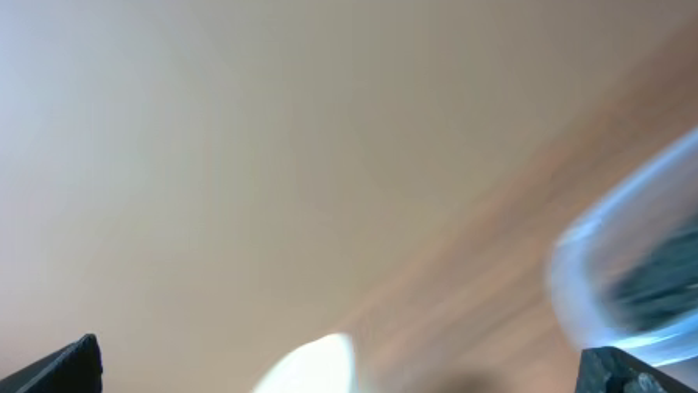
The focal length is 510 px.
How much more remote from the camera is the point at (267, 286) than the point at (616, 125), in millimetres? 235 millimetres
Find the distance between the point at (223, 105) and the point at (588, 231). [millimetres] 459 millimetres
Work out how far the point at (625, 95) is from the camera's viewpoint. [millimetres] 522 millimetres
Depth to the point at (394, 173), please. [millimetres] 638 millimetres
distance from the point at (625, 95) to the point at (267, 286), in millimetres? 517 millimetres
